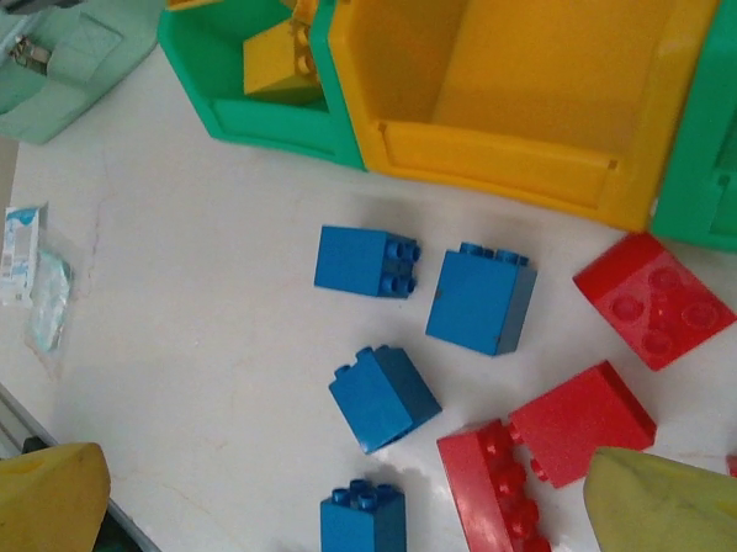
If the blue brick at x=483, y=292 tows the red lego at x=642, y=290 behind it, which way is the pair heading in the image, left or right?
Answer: Left
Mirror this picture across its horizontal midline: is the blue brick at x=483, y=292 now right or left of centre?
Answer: Right
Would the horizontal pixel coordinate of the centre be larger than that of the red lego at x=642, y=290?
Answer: No
